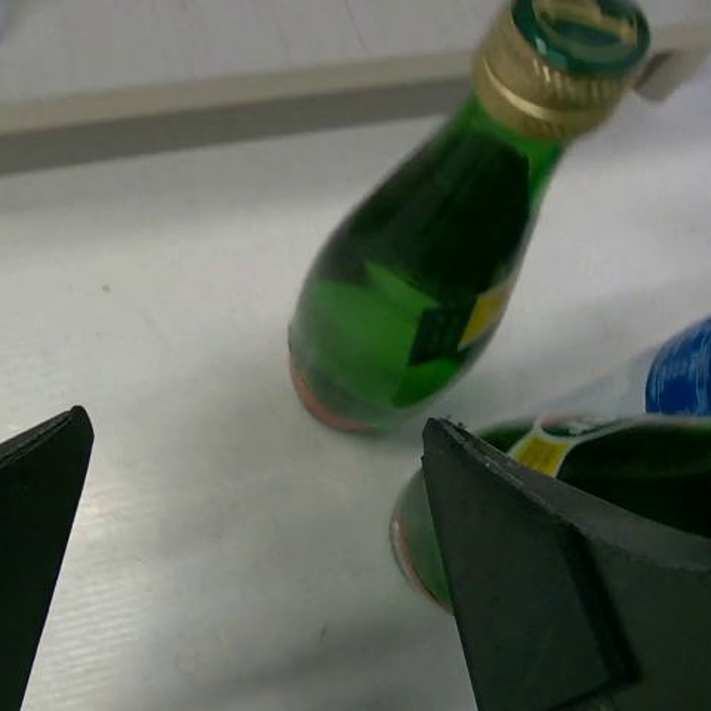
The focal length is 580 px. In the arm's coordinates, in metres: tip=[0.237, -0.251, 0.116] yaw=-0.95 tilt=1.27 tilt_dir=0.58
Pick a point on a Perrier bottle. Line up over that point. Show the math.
Perrier bottle: pixel (406, 289)
Where the gripper would land: (229, 493)
Gap right in the picture ≈ 0.038 m
Gap up in the picture ≈ 0.036 m
Picture right, in the arm's axes = (cos(yaw), sin(yaw)) = (cos(-0.95), sin(-0.95)) = (0.582, -0.813)
Picture up, in the arm's axes = (-sin(yaw), cos(yaw)) = (0.813, 0.582)
Move = gap right × picture right + gap up × picture up = 0.038 × (0.582, -0.813) + 0.036 × (0.813, 0.582) = (0.051, -0.010) m
Target = tip + move = (0.237, -0.251) + (0.051, -0.010) = (0.288, -0.261) m
Length of the move = √(0.051² + (-0.010)²) = 0.052 m
Lined up before the move (within 0.02 m)? 0.052 ≥ 0.02, so no
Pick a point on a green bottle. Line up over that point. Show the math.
Green bottle: pixel (680, 473)
Where the gripper would land: (229, 493)
Gap right in the picture ≈ 0.079 m
Gap up in the picture ≈ -0.017 m, ignoring height (the point only appears above the landing spot because of the viewpoint)
Picture right, in the arm's axes = (cos(yaw), sin(yaw)) = (cos(-0.95), sin(-0.95)) = (0.582, -0.813)
Picture up, in the arm's axes = (-sin(yaw), cos(yaw)) = (0.813, 0.582)
Move = gap right × picture right + gap up × picture up = 0.079 × (0.582, -0.813) + (-0.017) × (0.813, 0.582) = (0.032, -0.074) m
Target = tip + move = (0.237, -0.251) + (0.032, -0.074) = (0.269, -0.325) m
Length of the move = √(0.032² + (-0.074)²) = 0.081 m
Lined up before the move (within 0.02 m)? 0.081 ≥ 0.02, so no
